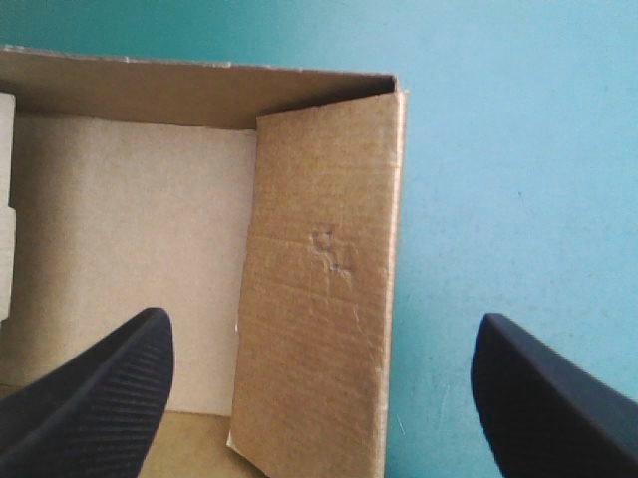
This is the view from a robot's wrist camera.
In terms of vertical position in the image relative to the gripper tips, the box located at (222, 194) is further up.
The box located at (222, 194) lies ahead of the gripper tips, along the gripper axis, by 7.8 inches.
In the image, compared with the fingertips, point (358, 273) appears higher.
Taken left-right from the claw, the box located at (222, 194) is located 2.5 inches left.
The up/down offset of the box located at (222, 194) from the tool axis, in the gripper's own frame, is 1.0 inches down.
